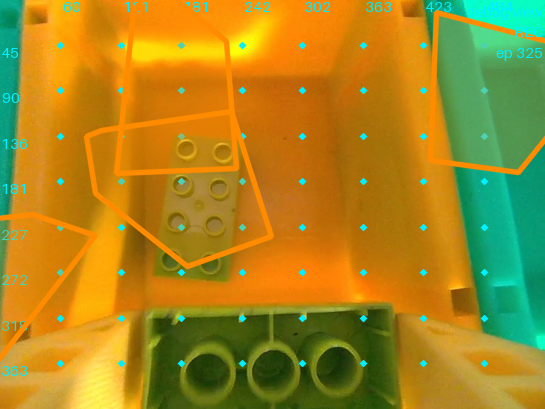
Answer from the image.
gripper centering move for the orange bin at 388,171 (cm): right by 4.1, up by 3.2
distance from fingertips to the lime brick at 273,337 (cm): 1.1
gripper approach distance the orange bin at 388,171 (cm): 4.2
